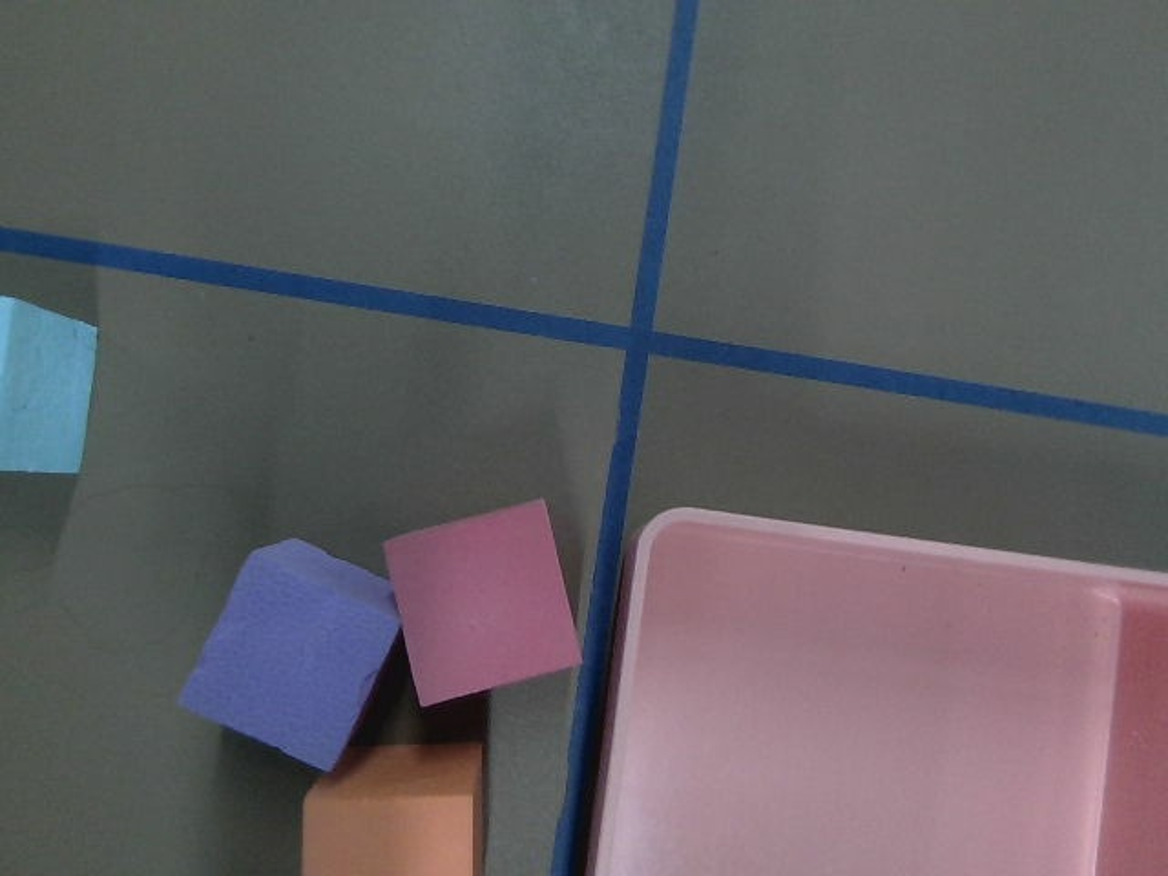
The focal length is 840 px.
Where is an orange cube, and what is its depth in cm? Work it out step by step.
Location: (398, 807)
Edges: (303, 809), (480, 809)
Apparent span = 480 - 303 = 177 px
Physical span ≈ 6.2 cm
Distance = focal length · physical span / apparent span = 840 · 6.2 / 177 = 29.4 cm
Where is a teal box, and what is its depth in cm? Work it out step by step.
Location: (46, 347)
Edges: (48, 311), (48, 471)
Apparent span = 471 - 311 = 160 px
Physical span ≈ 6.3 cm
Distance = focal length · physical span / apparent span = 840 · 6.3 / 160 = 33.1 cm
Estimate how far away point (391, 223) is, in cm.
36.4
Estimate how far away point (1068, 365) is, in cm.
38.1
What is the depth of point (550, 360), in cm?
36.6
